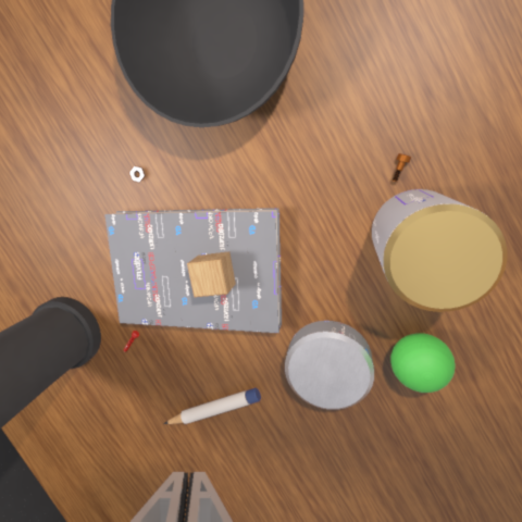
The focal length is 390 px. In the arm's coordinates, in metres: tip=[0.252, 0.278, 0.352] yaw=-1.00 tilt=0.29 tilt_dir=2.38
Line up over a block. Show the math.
Block: at (211, 274)
Where the gripper would land: (290, 258)
Error right in the image ≈ -0.065 m
Error up in the image ≈ -0.006 m
Image right, in the arm's axes = (cos(yaw), sin(yaw)) = (cos(-1.00), sin(-1.00)) = (0.540, -0.841)
Image up, in the arm's axes = (-sin(yaw), cos(yaw)) = (0.841, 0.540)
Move = error right × image right + error up × image up = -0.065 × (0.540, -0.841) + (-0.006) × (0.841, 0.540) = (-0.040, 0.051) m
Goal = tip + move = (0.252, 0.278) + (-0.040, 0.051) = (0.212, 0.329) m
Distance to move = √((-0.040)² + 0.051²) = 0.065 m
Lined up before the move (within 0.02 m)? 0.065 ≥ 0.02, so no
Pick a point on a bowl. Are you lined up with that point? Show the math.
Bowl: at (206, 54)
Where the gripper would land: (290, 258)
Error right in the image ≈ -0.089 m
Error up in the image ≈ 0.188 m
Image right, in the arm's axes = (cos(yaw), sin(yaw)) = (cos(-1.00), sin(-1.00)) = (0.540, -0.841)
Image up, in the arm's axes = (-sin(yaw), cos(yaw)) = (0.841, 0.540)
Move = error right × image right + error up × image up = -0.089 × (0.540, -0.841) + 0.188 × (0.841, 0.540) = (0.110, 0.176) m
Goal = tip + move = (0.252, 0.278) + (0.110, 0.176) = (0.362, 0.454) m
Distance to move = √(0.110² + 0.176²) = 0.208 m
Lined up (within 0.02 m)? 0.208 ≥ 0.02, so no
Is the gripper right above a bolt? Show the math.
Bolt: at (400, 165)
Where the gripper would land: (290, 258)
Error right in the image ≈ 0.090 m
Error up in the image ≈ 0.094 m
Image right, in the arm's axes = (cos(yaw), sin(yaw)) = (cos(-1.00), sin(-1.00)) = (0.540, -0.841)
Image up, in the arm's axes = (-sin(yaw), cos(yaw)) = (0.841, 0.540)
Move = error right × image right + error up × image up = 0.090 × (0.540, -0.841) + 0.094 × (0.841, 0.540) = (0.128, -0.025) m
Goal = tip + move = (0.252, 0.278) + (0.128, -0.025) = (0.380, 0.253) m
Distance to move = √(0.128² + (-0.025)²) = 0.130 m
Lined up (within 0.02 m)? 0.130 ≥ 0.02, so no
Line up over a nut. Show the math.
Nut: at (141, 174)
Where the gripper would land: (290, 258)
Error right in the image ≈ -0.158 m
Error up in the image ≈ 0.078 m
Image right, in the arm's axes = (cos(yaw), sin(yaw)) = (cos(-1.00), sin(-1.00)) = (0.540, -0.841)
Image up, in the arm's axes = (-sin(yaw), cos(yaw)) = (0.841, 0.540)
Move = error right × image right + error up × image up = -0.158 × (0.540, -0.841) + 0.078 × (0.841, 0.540) = (-0.020, 0.175) m
Goal = tip + move = (0.252, 0.278) + (-0.020, 0.175) = (0.232, 0.453) m
Distance to move = √((-0.020)² + 0.175²) = 0.176 m
Lined up before the move (within 0.02 m)? 0.176 ≥ 0.02, so no
